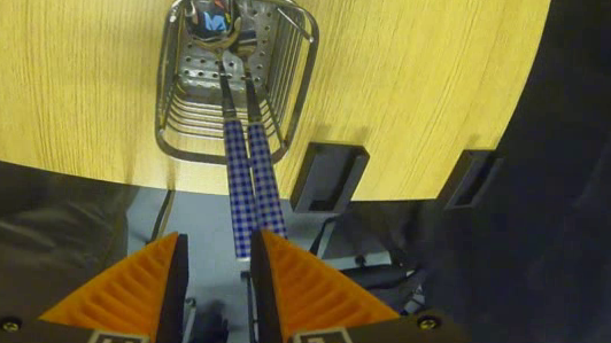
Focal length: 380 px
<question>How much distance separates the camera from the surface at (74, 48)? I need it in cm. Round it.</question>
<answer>around 24 centimetres</answer>
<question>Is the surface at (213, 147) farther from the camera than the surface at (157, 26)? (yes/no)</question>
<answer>yes</answer>
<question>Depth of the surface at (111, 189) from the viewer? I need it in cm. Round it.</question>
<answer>around 56 centimetres</answer>
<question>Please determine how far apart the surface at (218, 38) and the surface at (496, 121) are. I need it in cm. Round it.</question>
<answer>around 31 centimetres</answer>
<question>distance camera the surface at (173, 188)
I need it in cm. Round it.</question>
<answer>around 34 centimetres</answer>
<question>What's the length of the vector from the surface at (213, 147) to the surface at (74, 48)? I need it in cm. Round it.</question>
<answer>around 15 centimetres</answer>
